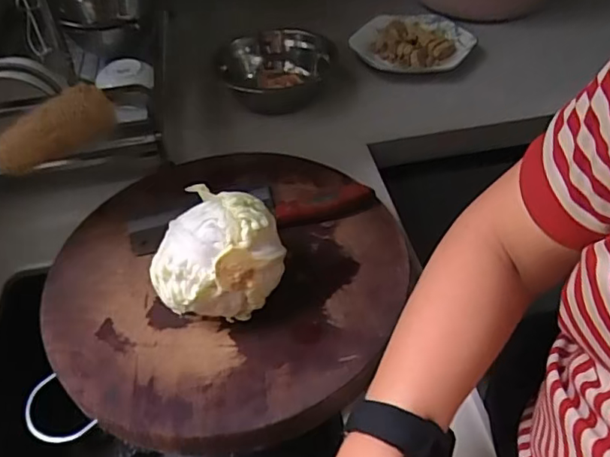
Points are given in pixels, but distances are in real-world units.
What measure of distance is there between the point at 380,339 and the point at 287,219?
175 millimetres

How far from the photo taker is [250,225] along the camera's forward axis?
0.46 m

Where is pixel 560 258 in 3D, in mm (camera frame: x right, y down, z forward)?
(169, 20, 358)

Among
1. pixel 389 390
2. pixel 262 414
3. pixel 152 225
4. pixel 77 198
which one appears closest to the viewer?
pixel 389 390

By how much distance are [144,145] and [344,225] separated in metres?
0.30

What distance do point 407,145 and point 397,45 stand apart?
0.705 ft

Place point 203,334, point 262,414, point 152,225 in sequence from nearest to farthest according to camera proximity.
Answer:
1. point 262,414
2. point 203,334
3. point 152,225

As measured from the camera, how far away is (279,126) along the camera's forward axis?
0.82 m

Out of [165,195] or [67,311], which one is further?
[165,195]

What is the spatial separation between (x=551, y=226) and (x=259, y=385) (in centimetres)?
27.6

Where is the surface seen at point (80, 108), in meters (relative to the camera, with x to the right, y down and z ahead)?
(-0.243, -0.129, 0.584)

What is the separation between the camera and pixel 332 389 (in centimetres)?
46.5

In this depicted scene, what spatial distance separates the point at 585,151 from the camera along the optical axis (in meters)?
0.28

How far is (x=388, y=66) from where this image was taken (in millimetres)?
876

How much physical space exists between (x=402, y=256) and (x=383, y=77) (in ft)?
1.27

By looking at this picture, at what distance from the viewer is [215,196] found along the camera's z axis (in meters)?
0.50

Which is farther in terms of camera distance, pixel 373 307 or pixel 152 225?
pixel 152 225

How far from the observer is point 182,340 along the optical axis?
1.672ft

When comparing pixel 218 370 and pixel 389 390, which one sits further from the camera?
pixel 218 370

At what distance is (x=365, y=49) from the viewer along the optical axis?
0.91 m

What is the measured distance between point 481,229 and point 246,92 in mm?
510

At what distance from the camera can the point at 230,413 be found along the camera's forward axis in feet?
1.48

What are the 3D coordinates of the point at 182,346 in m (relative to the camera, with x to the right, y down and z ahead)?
(-0.114, 0.110, 0.505)
